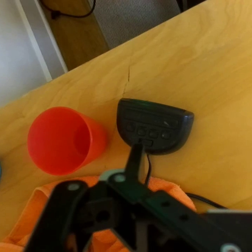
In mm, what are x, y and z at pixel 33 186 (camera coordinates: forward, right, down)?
(400, -133, 88)

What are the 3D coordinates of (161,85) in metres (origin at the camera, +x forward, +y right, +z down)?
(0.355, 0.050, -0.057)

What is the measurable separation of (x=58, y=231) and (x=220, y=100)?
295 mm

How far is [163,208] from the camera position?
8.7cm

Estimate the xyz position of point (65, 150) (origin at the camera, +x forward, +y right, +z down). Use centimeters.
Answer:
(35.6, -7.8, 3.2)

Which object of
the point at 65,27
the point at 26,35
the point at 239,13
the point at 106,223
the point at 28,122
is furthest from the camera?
the point at 65,27

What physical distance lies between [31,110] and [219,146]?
0.907 ft

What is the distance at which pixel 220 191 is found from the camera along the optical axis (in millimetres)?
328

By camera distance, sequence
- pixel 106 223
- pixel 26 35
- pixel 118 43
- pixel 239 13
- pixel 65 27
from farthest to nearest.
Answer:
1. pixel 65 27
2. pixel 118 43
3. pixel 26 35
4. pixel 239 13
5. pixel 106 223

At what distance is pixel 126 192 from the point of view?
0.346 feet

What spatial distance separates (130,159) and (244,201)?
0.826 ft

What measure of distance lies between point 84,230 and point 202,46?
0.991 feet

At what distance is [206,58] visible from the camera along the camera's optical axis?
34.0 centimetres

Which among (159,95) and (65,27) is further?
(65,27)

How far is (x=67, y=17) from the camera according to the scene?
125.7cm

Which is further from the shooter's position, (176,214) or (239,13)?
(239,13)

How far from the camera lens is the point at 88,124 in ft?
0.96

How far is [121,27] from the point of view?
118.1 cm

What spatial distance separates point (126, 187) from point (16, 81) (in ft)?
2.78

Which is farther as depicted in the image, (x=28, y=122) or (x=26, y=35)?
(x=26, y=35)

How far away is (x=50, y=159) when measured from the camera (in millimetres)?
324

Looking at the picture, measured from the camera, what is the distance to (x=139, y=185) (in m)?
0.11

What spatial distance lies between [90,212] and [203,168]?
0.829 feet
